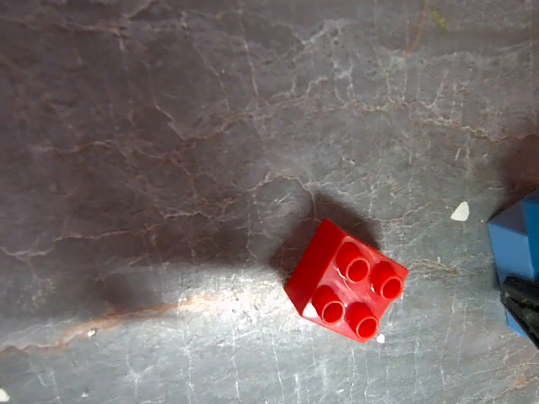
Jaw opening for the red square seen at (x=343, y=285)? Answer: ~3.5 cm
